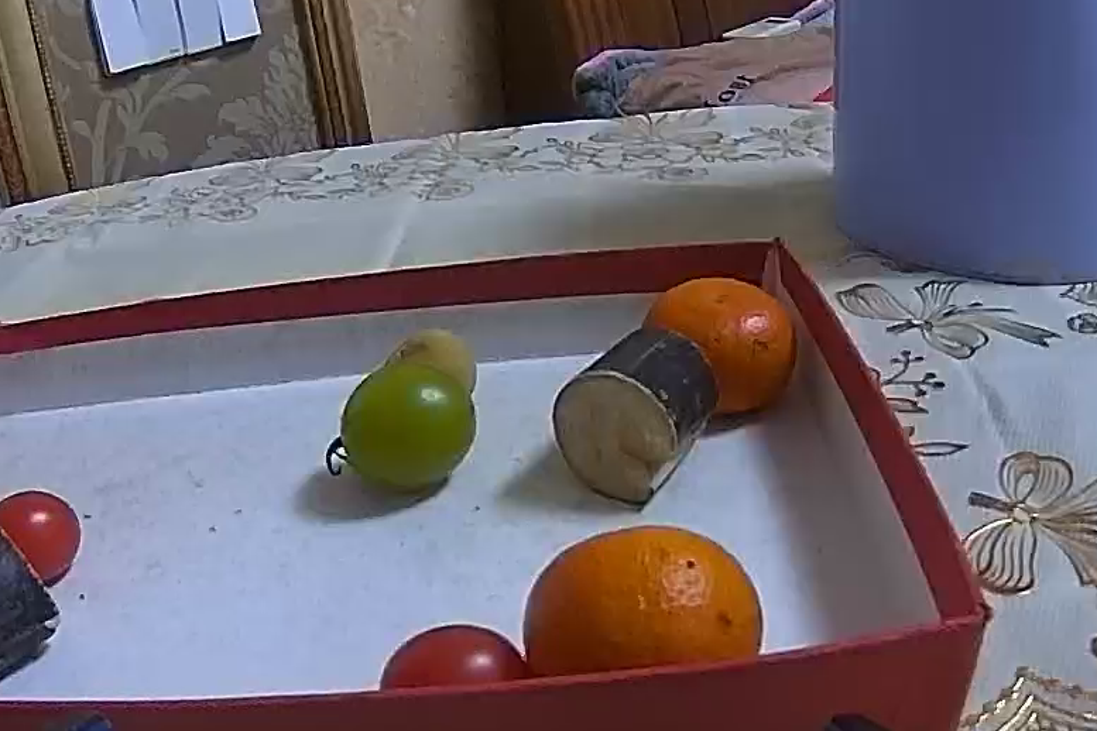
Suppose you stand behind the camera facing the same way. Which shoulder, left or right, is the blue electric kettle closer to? Right.
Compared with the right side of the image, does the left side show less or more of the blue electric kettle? Less.
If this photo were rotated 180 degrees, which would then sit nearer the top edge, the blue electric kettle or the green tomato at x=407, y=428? The green tomato.
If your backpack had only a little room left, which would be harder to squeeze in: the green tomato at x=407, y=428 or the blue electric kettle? The blue electric kettle.
